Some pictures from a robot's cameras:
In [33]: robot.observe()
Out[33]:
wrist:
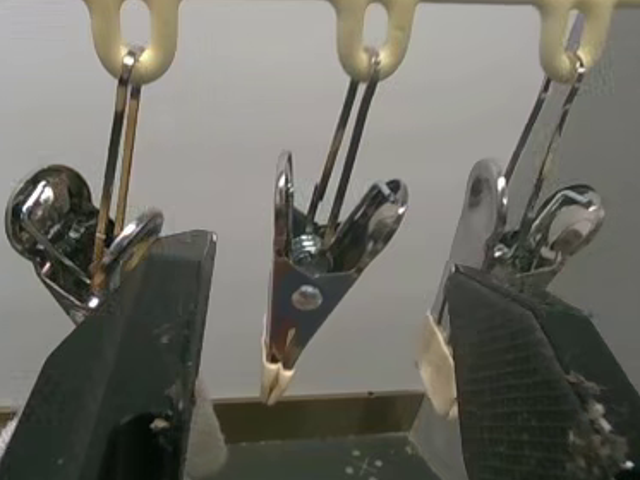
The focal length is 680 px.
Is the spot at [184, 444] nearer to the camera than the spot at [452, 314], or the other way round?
the spot at [184, 444]

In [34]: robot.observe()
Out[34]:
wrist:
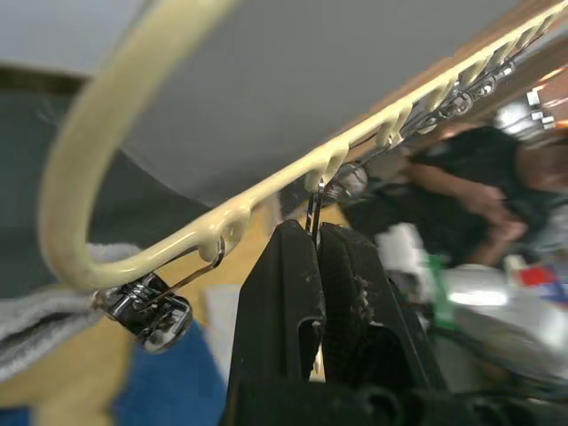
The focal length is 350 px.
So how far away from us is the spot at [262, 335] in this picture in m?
0.061 m

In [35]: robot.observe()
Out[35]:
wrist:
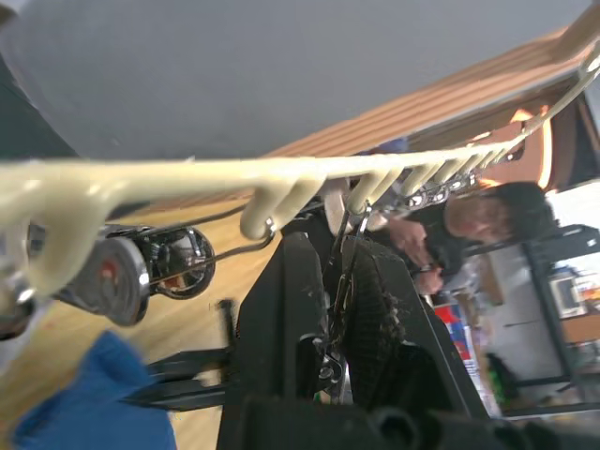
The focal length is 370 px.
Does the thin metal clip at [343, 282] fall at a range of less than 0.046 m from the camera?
no

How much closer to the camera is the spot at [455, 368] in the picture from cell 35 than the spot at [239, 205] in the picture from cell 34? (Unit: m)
0.033 m

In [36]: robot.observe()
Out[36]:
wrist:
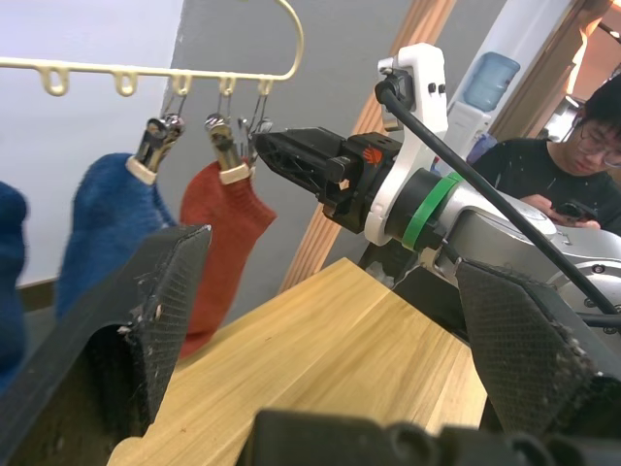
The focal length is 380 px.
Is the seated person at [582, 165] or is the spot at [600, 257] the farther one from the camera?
the seated person at [582, 165]

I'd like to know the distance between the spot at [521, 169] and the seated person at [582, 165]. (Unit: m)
0.130 m

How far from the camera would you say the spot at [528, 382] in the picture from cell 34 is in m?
0.325 m

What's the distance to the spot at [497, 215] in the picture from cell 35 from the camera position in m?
0.909 m

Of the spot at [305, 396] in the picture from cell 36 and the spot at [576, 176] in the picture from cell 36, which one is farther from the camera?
the spot at [576, 176] in the picture from cell 36

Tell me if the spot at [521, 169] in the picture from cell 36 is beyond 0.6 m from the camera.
yes

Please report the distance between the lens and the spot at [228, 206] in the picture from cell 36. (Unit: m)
0.249 m

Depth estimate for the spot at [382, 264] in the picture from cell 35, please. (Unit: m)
0.078 m

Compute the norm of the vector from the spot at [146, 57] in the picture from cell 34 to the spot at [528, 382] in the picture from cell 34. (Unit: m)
0.411 m

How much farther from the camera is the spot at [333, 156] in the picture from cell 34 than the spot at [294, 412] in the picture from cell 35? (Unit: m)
0.056 m

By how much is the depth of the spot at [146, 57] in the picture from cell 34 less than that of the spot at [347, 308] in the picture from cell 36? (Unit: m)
0.463 m

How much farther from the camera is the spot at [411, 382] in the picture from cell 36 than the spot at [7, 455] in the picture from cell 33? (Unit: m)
0.387 m

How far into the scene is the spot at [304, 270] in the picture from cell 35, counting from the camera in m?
0.075 m

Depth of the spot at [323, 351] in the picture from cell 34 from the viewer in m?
0.073 m

